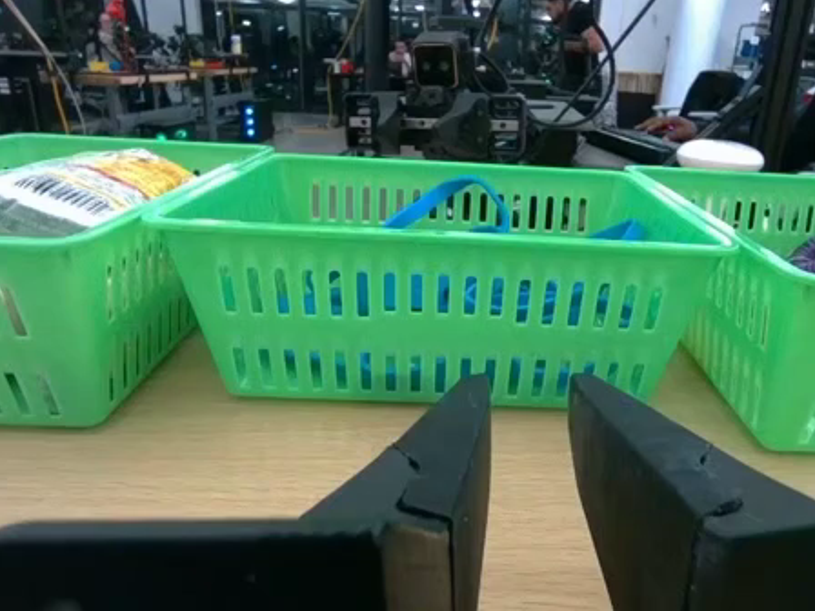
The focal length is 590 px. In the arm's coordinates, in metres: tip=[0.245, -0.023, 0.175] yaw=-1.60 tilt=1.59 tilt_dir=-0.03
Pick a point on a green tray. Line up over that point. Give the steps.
Green tray: at (39, 362)
Going straight down, the gripper lands at: (514, 571)
Error right in the image ≈ -0.119 m
Error up in the image ≈ 0.035 m
Image right, in the arm's axes = (cos(yaw), sin(yaw)) = (cos(-1.60), sin(-1.60)) = (-0.029, -1.000)
Image up, in the arm's axes = (-sin(yaw), cos(yaw)) = (1.000, -0.029)
Move = error right * image right + error up * image up = -0.119 * (-0.029, -1.000) + 0.035 * (1.000, -0.029) = (0.038, 0.118) m
New position = tip + move = (0.245, -0.023) + (0.038, 0.118) = (0.283, 0.095) m
Length of the move = sqrt(0.038^2 + 0.118^2) = 0.124 m
Lined up to begin with (within 0.02 m)? 0.124 >= 0.02, so no
